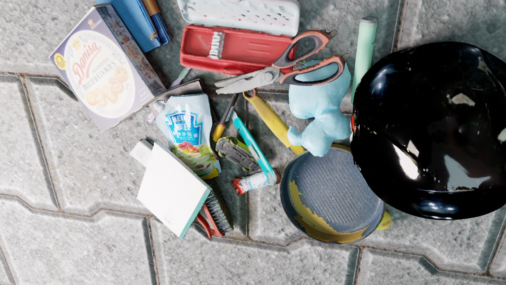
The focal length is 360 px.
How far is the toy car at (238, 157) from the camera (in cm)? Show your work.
Edge pixels: (216, 142), (261, 170)
True size parallel to the image plane ≈ 10.4 cm
Apparent size = √((261 - 216)² + (170 - 142)²) = 53 px
Distance from the camera = focal length × true size / apparent size = 360 × 10.4 / 53 = 70.6 cm
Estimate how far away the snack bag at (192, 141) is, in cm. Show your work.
Edge pixels: (188, 94), (203, 179)
True size parallel to the image plane ≈ 17.0 cm
Apparent size = √((203 - 188)² + (179 - 94)²) = 86 px
Distance from the camera = focal length × true size / apparent size = 360 × 17.0 / 86 = 71.2 cm
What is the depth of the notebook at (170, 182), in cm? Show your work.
Edge pixels: (130, 153), (198, 213)
True size parallel to the image plane ≈ 19.2 cm
Apparent size = √((198 - 130)² + (213 - 153)²) = 91 px
Distance from the camera = focal length × true size / apparent size = 360 × 19.2 / 91 = 76.0 cm
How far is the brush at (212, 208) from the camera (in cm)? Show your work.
Edge pixels: (205, 180), (227, 232)
True size parallel to the image plane ≈ 12.2 cm
Apparent size = √((227 - 205)² + (232 - 180)²) = 56 px
Distance from the camera = focal length × true size / apparent size = 360 × 12.2 / 56 = 78.4 cm
